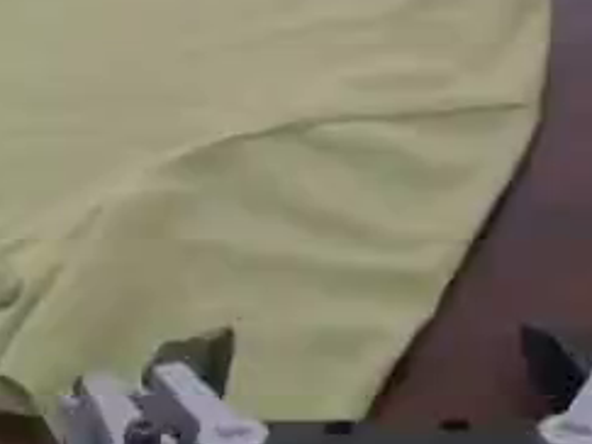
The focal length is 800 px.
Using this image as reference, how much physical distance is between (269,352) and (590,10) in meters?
0.192

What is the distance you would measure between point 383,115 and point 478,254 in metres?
0.071

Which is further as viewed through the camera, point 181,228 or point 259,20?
point 259,20

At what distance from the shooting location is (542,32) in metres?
0.312

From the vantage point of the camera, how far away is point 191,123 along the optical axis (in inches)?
12.34

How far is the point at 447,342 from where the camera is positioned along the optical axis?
238 millimetres

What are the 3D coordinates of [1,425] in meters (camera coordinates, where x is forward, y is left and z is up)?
(0.247, 0.087, -0.060)

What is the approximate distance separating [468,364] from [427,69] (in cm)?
12.9

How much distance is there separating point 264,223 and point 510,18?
138mm

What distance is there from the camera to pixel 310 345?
246 millimetres

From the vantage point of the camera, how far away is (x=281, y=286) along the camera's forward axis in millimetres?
260

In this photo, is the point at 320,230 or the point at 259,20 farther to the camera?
the point at 259,20

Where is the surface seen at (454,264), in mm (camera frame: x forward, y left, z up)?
(253, -51, -13)

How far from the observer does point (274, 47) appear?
335 millimetres

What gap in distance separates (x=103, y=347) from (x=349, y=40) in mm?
161

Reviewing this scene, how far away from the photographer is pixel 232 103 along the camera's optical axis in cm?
31.7

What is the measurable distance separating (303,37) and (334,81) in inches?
1.35

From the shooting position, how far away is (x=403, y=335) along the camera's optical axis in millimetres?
241

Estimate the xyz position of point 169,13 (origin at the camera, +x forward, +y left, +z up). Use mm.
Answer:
(365, 58, 96)

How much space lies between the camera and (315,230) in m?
0.270
